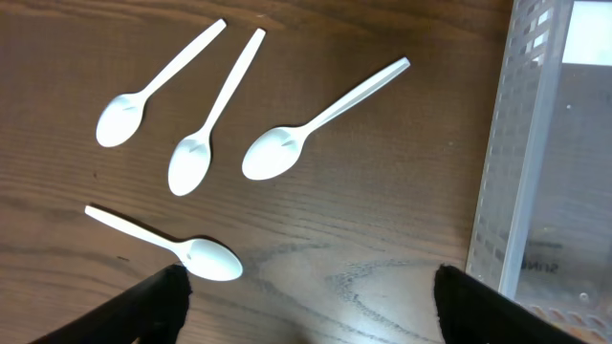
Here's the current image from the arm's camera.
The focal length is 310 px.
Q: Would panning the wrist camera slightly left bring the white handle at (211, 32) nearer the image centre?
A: Yes.
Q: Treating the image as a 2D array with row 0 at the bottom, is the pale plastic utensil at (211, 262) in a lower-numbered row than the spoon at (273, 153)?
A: Yes.
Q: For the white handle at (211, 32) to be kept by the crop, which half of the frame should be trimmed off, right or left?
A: Right.
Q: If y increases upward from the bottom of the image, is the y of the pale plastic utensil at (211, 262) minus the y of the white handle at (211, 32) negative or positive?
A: Negative.
